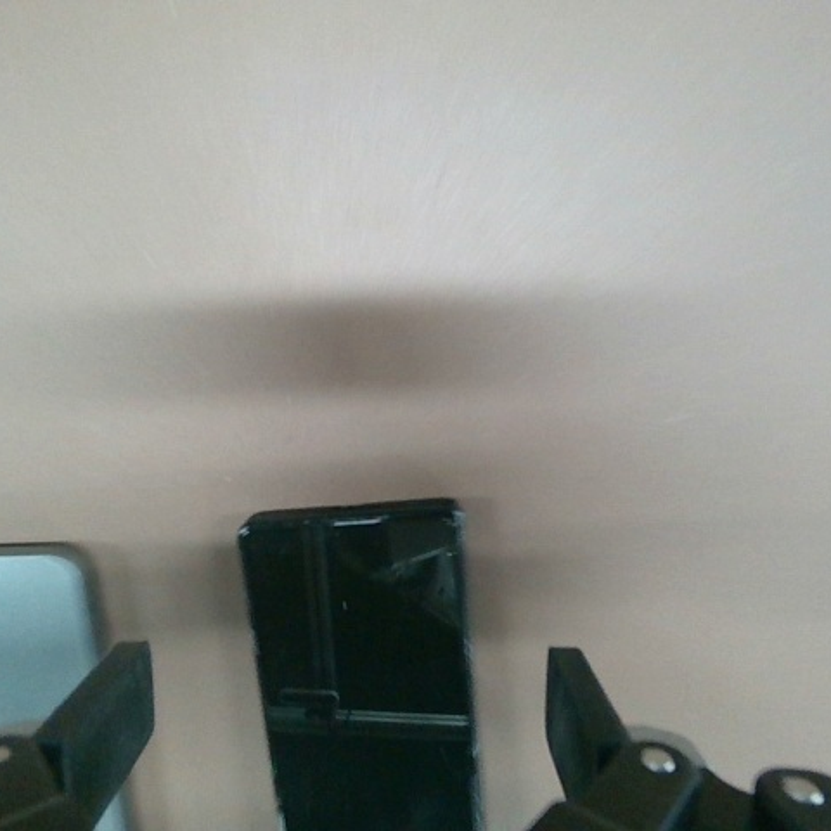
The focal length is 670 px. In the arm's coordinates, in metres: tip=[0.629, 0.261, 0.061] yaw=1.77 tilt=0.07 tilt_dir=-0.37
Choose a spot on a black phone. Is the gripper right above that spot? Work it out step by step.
Black phone: pixel (355, 589)
Spot straight below the gripper: (371, 575)
Error right in the image ≈ -0.005 m
Error up in the image ≈ -0.005 m
Image right, in the arm's axes = (cos(yaw), sin(yaw)) = (cos(1.77), sin(1.77)) = (-0.198, 0.980)
Image up, in the arm's axes = (-sin(yaw), cos(yaw)) = (-0.980, -0.198)
Move = error right × image right + error up × image up = -0.005 × (-0.198, 0.980) + (-0.005) × (-0.980, -0.198) = (0.006, -0.004) m
Target = tip + move = (0.629, 0.261) + (0.006, -0.004) = (0.635, 0.257) m
Distance to move = √(0.006² + (-0.004)²) = 0.007 m
Lined up (within 0.02 m)? 0.007 < 0.02, so yes
